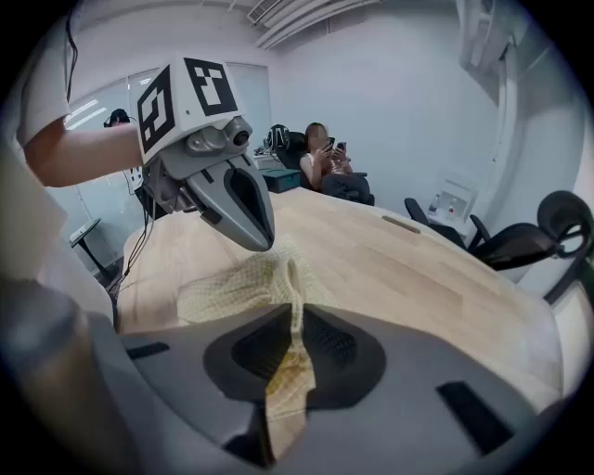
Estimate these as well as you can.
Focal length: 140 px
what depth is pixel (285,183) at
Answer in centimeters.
Estimated at 55.0 cm.

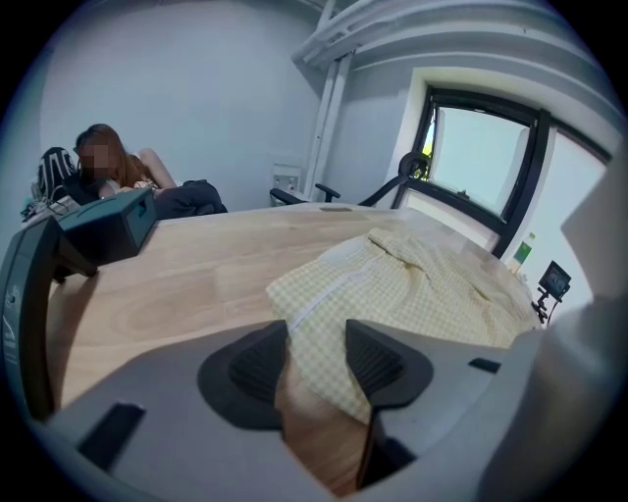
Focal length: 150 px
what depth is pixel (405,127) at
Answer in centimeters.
Estimated at 81.1 cm.

